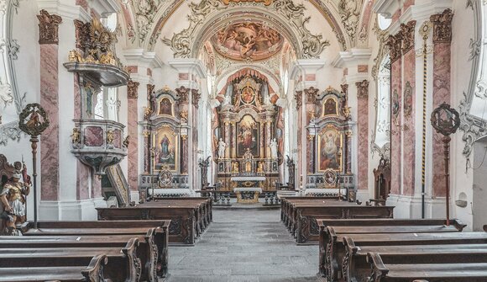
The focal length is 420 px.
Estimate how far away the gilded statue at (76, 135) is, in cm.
884.4
